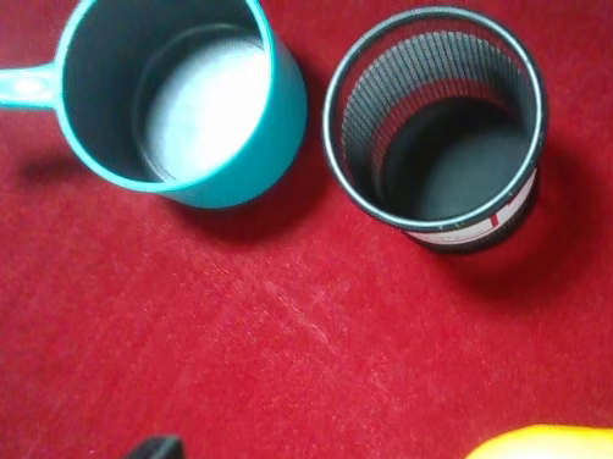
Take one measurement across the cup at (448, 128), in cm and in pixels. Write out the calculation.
Physical size: about 8.7 cm
Edges: (323, 104), (542, 147)
Size in pixels = sqrt((542 - 323)^2 + (147 - 104)^2) = 223 px
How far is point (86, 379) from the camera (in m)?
0.41
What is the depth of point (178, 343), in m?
0.40
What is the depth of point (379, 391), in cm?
37.8
